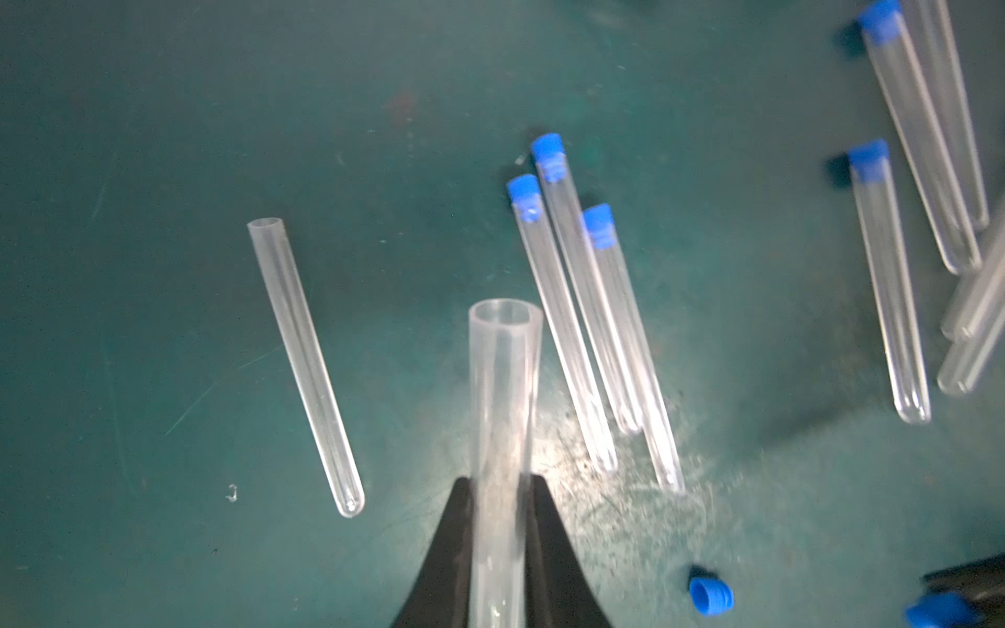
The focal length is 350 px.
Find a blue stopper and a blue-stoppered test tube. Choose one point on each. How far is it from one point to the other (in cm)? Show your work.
Blue stopper: at (710, 592), depth ≈ 19.5 cm
Blue-stoppered test tube: at (888, 37), depth ≈ 20.5 cm
Gap across the image ≈ 31.6 cm
Depth gap = 20.5 − 19.5 = 1.0 cm
Distance = √(gap across the image² + depth gap²) = √(31.6² + 1.0²) = 31.6 cm
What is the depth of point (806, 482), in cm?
21.0
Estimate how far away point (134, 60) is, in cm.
17.3
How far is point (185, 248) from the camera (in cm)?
17.7
